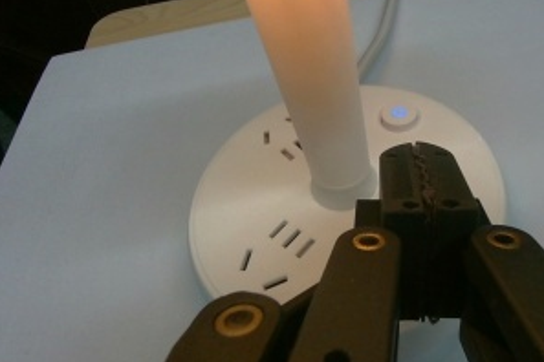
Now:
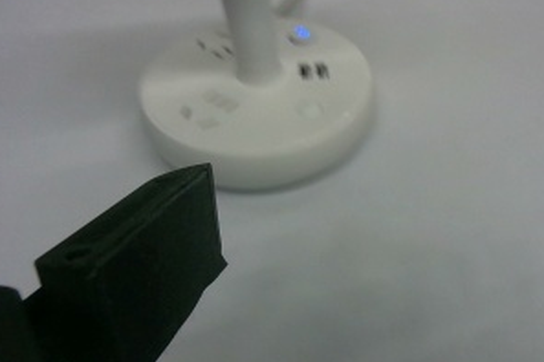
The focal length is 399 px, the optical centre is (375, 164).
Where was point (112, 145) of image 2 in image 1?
[161, 274]
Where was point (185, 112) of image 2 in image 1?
[242, 257]
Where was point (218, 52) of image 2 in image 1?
[289, 150]
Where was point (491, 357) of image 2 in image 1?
out of view
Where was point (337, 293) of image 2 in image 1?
out of view
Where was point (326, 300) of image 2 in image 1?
out of view
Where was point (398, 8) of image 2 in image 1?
[513, 43]
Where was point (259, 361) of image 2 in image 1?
out of view
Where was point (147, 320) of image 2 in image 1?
on the gripper
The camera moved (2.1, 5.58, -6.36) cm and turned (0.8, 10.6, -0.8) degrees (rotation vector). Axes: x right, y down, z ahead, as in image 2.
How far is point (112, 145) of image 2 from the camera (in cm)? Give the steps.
Match in image 1: (161, 274)
Lens distortion: small
Without the rotation = (161, 274) rotated by (-0.8, -10.6, 0.8) degrees = (51, 291)
Parallax in y = 291 - 145 = 146 px
Pixels from centre = 291 - 164 = 127 px
Depth = (focal length * move down - pixels from centre * move ahead) / parallax = (399 * 5.58 - 127 * (-6.36)) / 146 = (2226.42 - (-807.72)) / 146 = 3034.14 / 146 = 20.8 cm
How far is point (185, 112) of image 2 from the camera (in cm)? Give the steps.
Match in image 1: (242, 257)
Lens distortion: small
Without the rotation = (242, 257) rotated by (-0.8, -10.6, 0.8) degrees = (151, 269)
Parallax in y = 269 - 112 = 157 px
Pixels from centre = 269 - 164 = 105 px
Depth = (focal length * move down - pixels from centre * move ahead) / parallax = (399 * 5.58 - 105 * (-6.36)) / 157 = (2226.42 - (-667.8)) / 157 = 2894.22 / 157 = 18.4 cm
